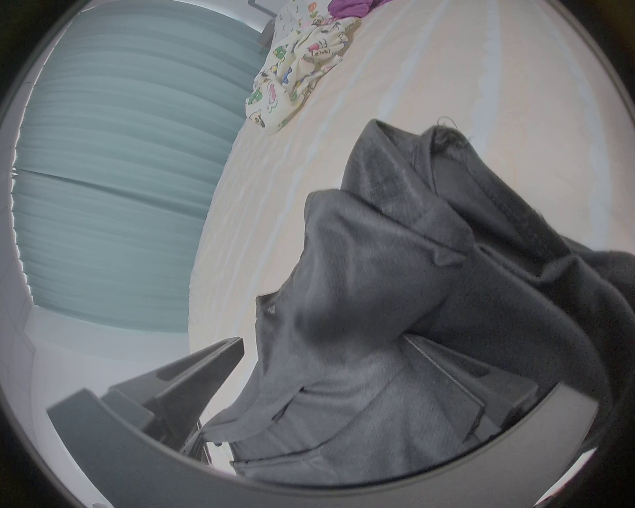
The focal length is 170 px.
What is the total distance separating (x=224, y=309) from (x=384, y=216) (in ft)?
1.131

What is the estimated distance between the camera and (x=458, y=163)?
6.3 centimetres

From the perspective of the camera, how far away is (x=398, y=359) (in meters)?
0.074

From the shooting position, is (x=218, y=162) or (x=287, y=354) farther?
(x=218, y=162)

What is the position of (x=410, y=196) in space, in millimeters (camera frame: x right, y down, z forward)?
(43, -27, 71)

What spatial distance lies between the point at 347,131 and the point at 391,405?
0.206m

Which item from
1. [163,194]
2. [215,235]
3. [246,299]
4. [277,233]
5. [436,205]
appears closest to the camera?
[436,205]

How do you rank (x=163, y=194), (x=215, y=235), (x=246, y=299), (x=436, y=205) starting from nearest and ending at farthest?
(x=436, y=205) → (x=246, y=299) → (x=215, y=235) → (x=163, y=194)

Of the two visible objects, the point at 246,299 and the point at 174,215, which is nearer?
the point at 246,299

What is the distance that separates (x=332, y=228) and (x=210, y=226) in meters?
0.819

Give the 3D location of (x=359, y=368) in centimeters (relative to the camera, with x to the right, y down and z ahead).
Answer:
(2.4, 6.6, 8.6)

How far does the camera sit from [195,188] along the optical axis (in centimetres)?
117.2

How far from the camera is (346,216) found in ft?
0.287

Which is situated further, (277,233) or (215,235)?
(215,235)

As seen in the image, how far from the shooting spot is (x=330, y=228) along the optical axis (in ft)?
0.308

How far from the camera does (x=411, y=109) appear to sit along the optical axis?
92mm

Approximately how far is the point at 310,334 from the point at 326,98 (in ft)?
0.880

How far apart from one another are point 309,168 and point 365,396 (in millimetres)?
199

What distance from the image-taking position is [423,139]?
6.9cm

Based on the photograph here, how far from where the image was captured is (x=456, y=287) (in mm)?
60

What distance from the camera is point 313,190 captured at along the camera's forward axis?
0.515ft

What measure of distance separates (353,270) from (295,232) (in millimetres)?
92

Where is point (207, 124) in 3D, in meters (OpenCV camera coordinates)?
(-0.835, -0.983, 0.967)
